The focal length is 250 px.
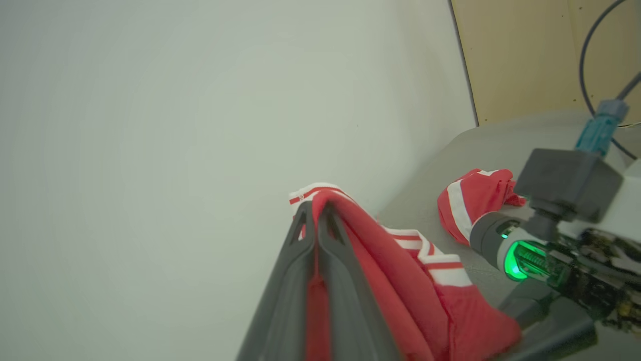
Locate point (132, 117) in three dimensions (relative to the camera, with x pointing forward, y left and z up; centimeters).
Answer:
(42.2, 33.2, 10.2)

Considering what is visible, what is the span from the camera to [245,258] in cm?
54.8

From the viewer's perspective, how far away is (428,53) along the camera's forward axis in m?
1.18

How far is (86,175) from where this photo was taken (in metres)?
0.38

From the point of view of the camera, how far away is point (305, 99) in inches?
26.86

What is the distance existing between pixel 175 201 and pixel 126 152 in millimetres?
118

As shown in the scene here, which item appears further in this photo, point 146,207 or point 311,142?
point 311,142

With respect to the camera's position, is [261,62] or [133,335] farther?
[261,62]

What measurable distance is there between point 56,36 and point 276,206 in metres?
0.50

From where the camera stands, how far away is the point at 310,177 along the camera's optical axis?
2.242 feet

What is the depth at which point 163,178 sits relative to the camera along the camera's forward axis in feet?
1.48

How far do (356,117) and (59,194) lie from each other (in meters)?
0.73

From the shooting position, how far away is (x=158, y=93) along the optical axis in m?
0.45

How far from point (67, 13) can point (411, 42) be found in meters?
1.14

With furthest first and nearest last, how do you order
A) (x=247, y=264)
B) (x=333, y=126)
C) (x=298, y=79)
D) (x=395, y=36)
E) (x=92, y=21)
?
1. (x=395, y=36)
2. (x=333, y=126)
3. (x=298, y=79)
4. (x=247, y=264)
5. (x=92, y=21)

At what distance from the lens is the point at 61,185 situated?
35.6cm

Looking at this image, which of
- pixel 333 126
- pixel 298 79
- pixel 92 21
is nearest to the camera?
pixel 92 21

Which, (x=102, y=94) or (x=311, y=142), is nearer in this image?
(x=102, y=94)

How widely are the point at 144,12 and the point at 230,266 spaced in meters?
0.53

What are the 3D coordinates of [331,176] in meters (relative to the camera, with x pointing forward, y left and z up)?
(0.735, -0.035, -0.006)

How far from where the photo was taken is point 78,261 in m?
0.37

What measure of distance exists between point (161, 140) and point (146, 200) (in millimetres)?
114

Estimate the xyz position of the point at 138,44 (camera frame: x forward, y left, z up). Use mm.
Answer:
(429, 331, 240)
